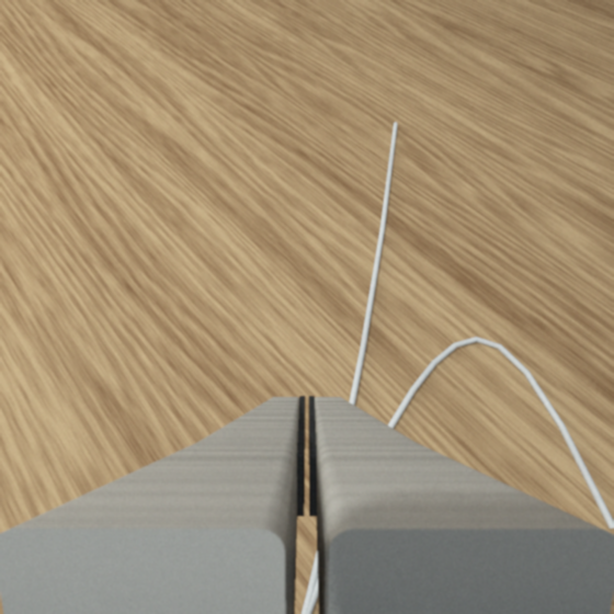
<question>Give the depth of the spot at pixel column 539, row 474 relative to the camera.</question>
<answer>17.9 centimetres.</answer>
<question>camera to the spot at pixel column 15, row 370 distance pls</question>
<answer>19.6 centimetres.</answer>
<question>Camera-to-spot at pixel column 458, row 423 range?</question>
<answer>18.9 centimetres.</answer>
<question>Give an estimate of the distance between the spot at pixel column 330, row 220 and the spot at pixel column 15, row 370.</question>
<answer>19.0 centimetres.</answer>
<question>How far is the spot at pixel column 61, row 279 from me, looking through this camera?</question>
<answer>22.4 centimetres.</answer>
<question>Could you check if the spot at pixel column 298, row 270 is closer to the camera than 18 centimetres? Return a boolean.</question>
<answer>False</answer>
